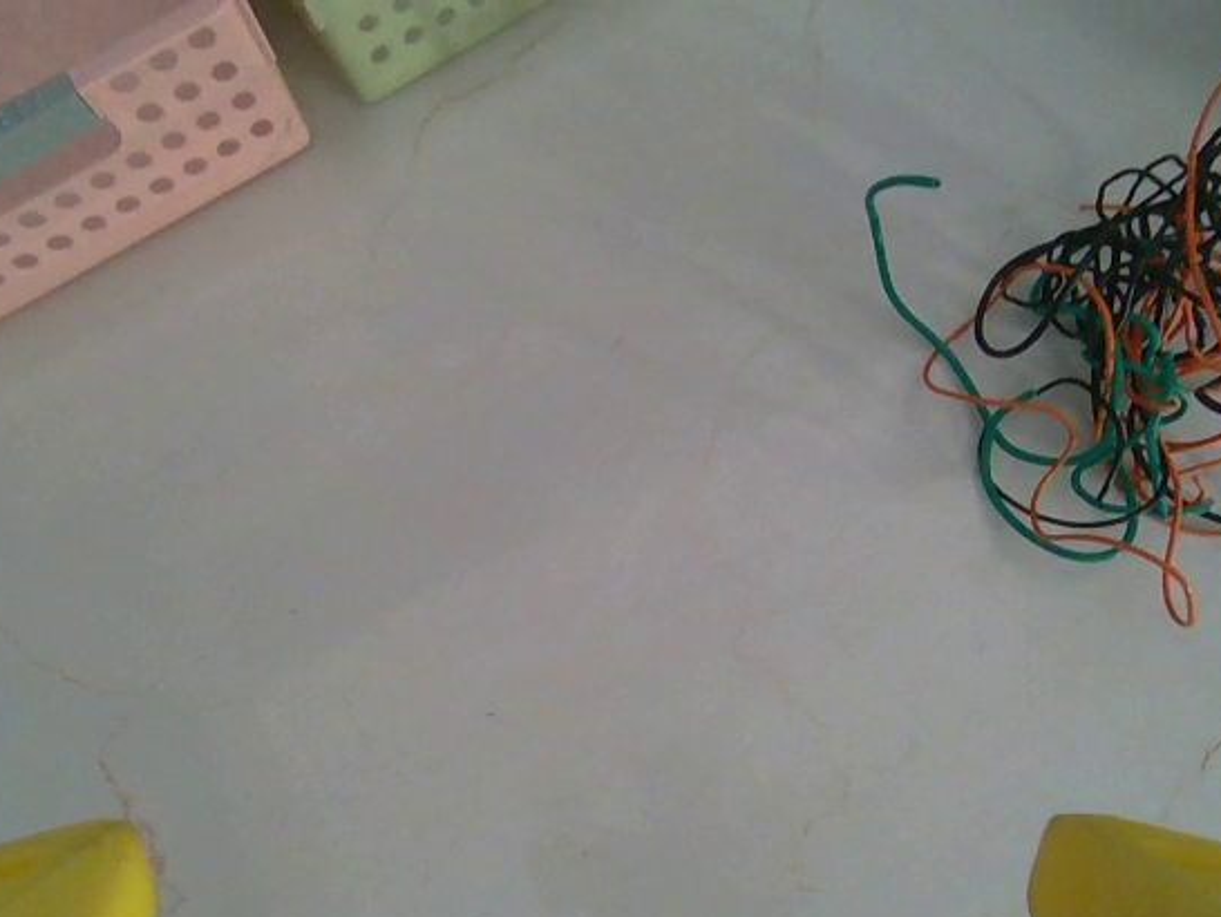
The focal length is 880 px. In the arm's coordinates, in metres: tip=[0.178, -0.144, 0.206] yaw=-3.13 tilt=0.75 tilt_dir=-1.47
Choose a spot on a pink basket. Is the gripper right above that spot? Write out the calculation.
Pink basket: at (188, 95)
Where the gripper would land: (641, 822)
Gap right in the picture ≈ -0.145 m
Gap up in the picture ≈ 0.240 m
Picture right, in the arm's axes = (cos(yaw), sin(yaw)) = (cos(-3.13), sin(-3.13)) = (-1.000, -0.012)
Picture up, in the arm's axes = (-sin(yaw), cos(yaw)) = (0.012, -1.000)
Move = gap right × picture right + gap up × picture up = -0.145 × (-1.000, -0.012) + 0.240 × (0.012, -1.000) = (0.148, -0.238) m
New position = tip + move = (0.178, -0.144) + (0.148, -0.238) = (0.326, -0.382) m
Length of the move = √(0.148² + (-0.238)²) = 0.280 m
Lined up (within 0.02 m)? 0.280 ≥ 0.02, so no
